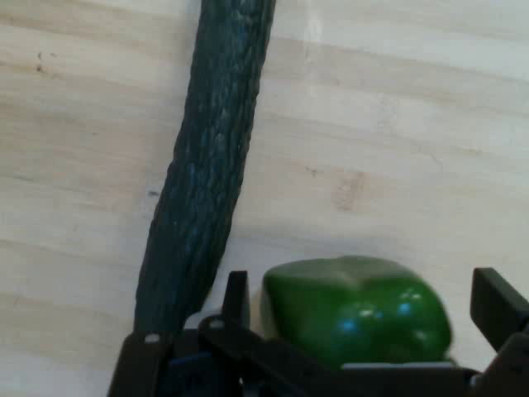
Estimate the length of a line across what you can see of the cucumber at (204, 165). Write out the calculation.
True size ≈ 3.2 cm
Opposite edges: (174, 159), (242, 174)
Size in pixels = √((242 − 174)² + (174 − 159)²) = 70 px
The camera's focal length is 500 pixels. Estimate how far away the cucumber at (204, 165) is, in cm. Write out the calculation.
Distance = focal length × true size / size in pixels = 500 × 3.2 / 70 = 22.9 cm
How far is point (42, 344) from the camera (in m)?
0.229
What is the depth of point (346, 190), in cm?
25.9
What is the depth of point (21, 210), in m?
0.250
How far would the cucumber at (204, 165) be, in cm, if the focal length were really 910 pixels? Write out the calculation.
Distance = focal length × true size / size in pixels = 910 × 3.2 / 70 = 41.6 cm
